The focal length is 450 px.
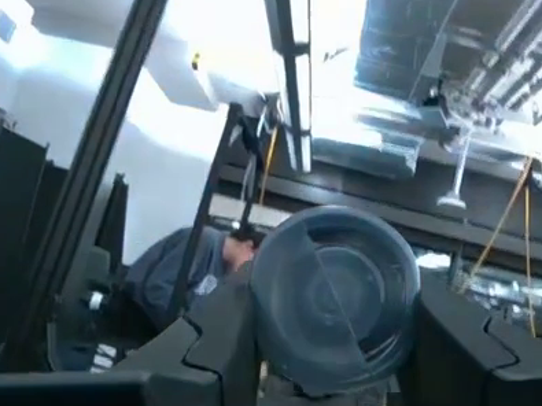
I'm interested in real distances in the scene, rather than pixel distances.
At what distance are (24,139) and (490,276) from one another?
4.068 metres

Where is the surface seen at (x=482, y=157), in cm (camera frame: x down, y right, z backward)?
(-39.3, 180.8, -372.7)

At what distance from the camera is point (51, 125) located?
3.617 m

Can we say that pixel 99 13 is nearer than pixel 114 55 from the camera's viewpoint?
No

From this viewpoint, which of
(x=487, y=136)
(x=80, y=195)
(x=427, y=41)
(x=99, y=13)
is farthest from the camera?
(x=99, y=13)

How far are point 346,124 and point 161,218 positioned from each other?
1.673 metres

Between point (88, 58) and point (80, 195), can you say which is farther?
point (88, 58)

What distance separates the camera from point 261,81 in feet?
11.305

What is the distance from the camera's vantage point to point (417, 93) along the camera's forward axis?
2.863m

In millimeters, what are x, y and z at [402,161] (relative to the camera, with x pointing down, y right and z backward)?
(-374, 1179, -3938)

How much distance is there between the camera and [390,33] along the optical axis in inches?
91.55

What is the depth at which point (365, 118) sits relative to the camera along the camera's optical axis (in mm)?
3401

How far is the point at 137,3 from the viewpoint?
26.32 inches

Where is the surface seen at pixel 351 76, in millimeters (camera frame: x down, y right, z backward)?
(-815, 523, -2852)

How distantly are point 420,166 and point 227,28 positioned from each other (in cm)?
219.0

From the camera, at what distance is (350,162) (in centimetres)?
408.0

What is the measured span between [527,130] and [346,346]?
339.8cm

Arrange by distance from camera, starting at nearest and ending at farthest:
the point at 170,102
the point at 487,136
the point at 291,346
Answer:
the point at 291,346 < the point at 487,136 < the point at 170,102

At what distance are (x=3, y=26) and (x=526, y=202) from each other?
4602 millimetres

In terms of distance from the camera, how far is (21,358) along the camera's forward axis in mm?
556

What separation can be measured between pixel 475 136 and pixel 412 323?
138.01 inches

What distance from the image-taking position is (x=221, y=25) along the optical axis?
9.614 ft

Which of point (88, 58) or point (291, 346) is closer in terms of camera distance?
point (291, 346)
